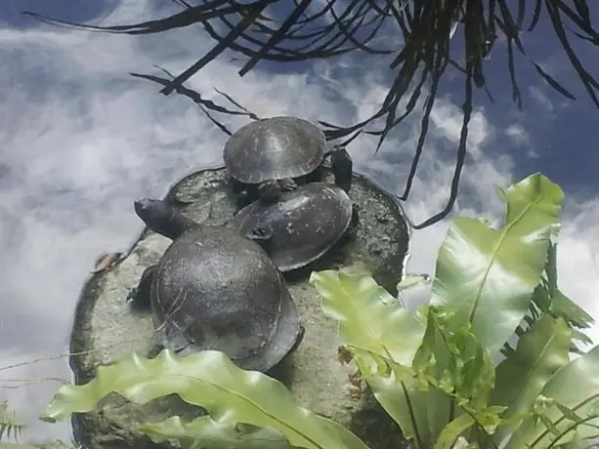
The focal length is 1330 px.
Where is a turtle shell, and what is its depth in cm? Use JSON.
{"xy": [225, 298], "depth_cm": 184.5}
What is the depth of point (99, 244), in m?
2.096
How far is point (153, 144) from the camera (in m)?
2.245
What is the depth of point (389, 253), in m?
2.076
